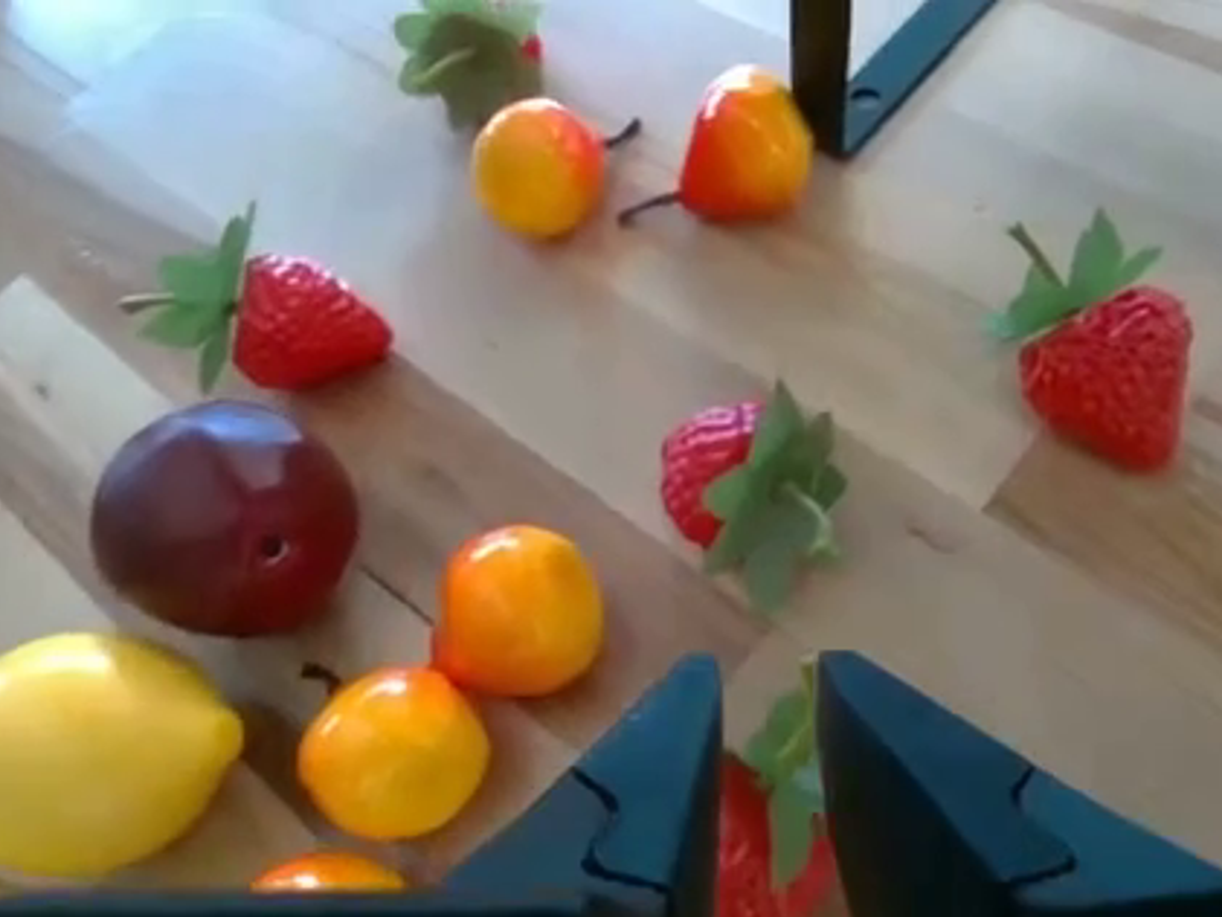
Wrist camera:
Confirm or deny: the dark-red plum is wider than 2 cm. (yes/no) Yes.
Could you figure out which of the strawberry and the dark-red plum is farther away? The dark-red plum.
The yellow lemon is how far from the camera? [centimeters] Around 15.8 cm.
